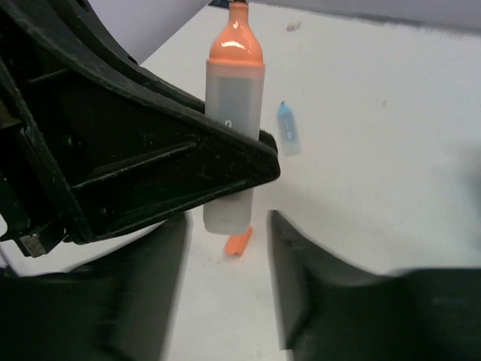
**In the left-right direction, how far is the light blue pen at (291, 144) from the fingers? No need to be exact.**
8 cm right

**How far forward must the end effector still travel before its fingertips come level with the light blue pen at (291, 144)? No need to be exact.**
Approx. 24 cm

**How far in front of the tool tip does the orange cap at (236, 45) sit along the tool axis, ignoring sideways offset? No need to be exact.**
Approx. 3 cm

